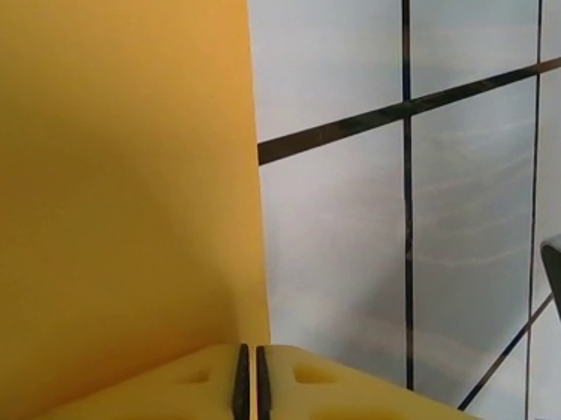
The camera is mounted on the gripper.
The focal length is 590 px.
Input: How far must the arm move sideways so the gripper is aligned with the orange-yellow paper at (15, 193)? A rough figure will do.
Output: Estimate: 3 centimetres left.
